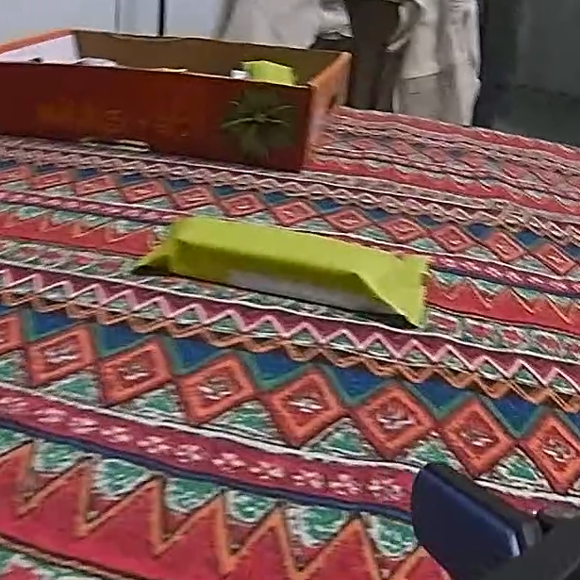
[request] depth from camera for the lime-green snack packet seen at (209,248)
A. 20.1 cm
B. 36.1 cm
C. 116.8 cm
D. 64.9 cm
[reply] B. 36.1 cm
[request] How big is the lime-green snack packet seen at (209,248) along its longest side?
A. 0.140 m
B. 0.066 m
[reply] A. 0.140 m
